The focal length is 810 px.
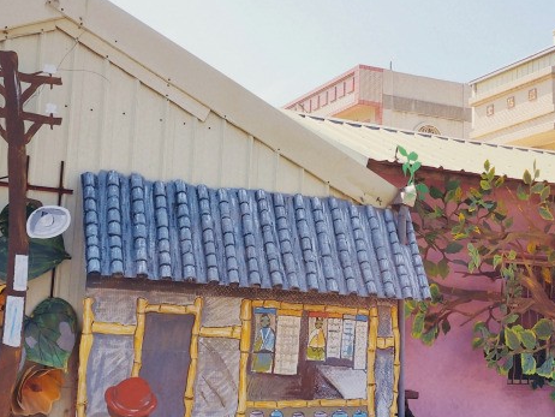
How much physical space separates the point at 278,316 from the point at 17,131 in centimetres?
324

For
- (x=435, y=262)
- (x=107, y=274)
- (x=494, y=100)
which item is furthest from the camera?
(x=494, y=100)

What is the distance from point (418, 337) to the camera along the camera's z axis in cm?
1032

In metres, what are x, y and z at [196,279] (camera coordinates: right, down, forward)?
(-0.78, 0.69, 7.83)

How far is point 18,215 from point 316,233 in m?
3.20

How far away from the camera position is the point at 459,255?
10.9m

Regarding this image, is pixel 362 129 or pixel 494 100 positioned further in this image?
pixel 494 100

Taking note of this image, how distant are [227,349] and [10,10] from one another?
404 cm

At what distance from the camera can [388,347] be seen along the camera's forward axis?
9.01m

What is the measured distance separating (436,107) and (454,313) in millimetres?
25541

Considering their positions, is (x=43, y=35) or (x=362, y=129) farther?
(x=362, y=129)

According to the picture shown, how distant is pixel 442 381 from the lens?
35.2 ft

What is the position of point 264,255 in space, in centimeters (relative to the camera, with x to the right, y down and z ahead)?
(-13, 49, 842)

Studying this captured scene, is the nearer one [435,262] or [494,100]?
[435,262]

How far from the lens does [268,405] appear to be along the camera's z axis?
333 inches

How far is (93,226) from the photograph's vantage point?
774cm

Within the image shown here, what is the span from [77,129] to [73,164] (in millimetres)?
367

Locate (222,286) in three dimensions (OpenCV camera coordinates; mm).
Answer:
(-561, 807, 8330)

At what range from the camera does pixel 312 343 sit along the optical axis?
28.5 feet

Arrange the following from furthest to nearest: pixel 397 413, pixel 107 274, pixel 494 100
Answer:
pixel 494 100, pixel 397 413, pixel 107 274

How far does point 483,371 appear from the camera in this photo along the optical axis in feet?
36.0

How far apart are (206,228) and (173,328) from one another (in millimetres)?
1064

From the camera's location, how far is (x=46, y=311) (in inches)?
307
